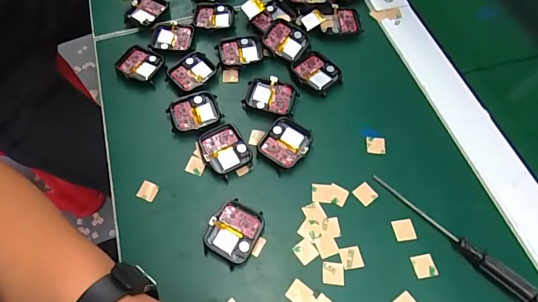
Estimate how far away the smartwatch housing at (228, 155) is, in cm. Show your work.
Endpoints: (204, 132), (228, 179)
Real span ≈ 4.6 cm
Span in the image = sqrt((228 - 204)^2 + (179 - 132)^2) = 53 px
Focal length ≈ 390 px
Depth = focal length * real span / span in the image = 390 * 4.6 / 53 = 33.8 cm
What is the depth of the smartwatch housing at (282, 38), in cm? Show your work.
Endpoints: (266, 30), (304, 52)
Real span ≈ 4.4 cm
Span in the image = sqrt((304 - 266)^2 + (52 - 30)^2) = 44 px
Depth = focal length * real span / span in the image = 390 * 4.4 / 44 = 39.0 cm
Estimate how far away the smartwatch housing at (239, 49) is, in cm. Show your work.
Endpoints: (218, 55), (262, 48)
Real span ≈ 4.5 cm
Span in the image = sqrt((262 - 218)^2 + (55 - 48)^2) = 45 px
Depth = focal length * real span / span in the image = 390 * 4.5 / 45 = 39.0 cm
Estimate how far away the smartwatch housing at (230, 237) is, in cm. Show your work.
Endpoints: (261, 212), (230, 268)
Real span ≈ 5.0 cm
Span in the image = sqrt((261 - 230)^2 + (268 - 212)^2) = 64 px
Depth = focal length * real span / span in the image = 390 * 5.0 / 64 = 30.5 cm
